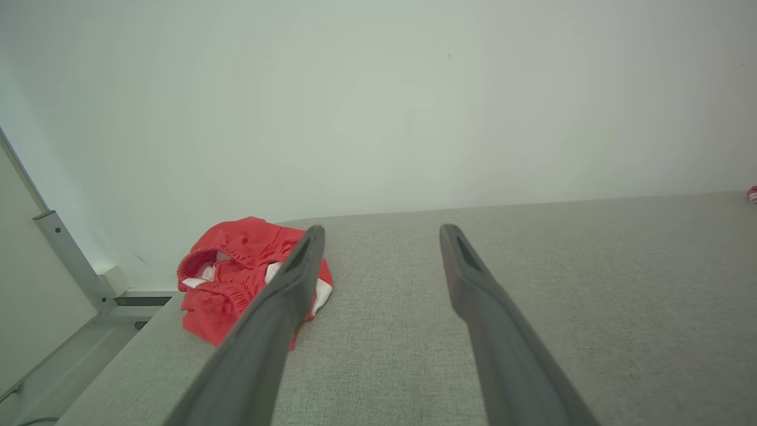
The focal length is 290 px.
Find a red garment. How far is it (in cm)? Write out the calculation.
Pixel: (256, 241)
Edge pixels: (183, 324), (264, 221)
Size in the image = √((264 − 183)² + (324 − 221)²) = 131 px
True size ≈ 16.9 cm
Distance from the camera = focal length × true size ÷ size in the image = 290 × 16.9 ÷ 131 = 37.4 cm
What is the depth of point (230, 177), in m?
0.68
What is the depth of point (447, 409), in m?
0.21
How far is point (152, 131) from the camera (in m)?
0.64
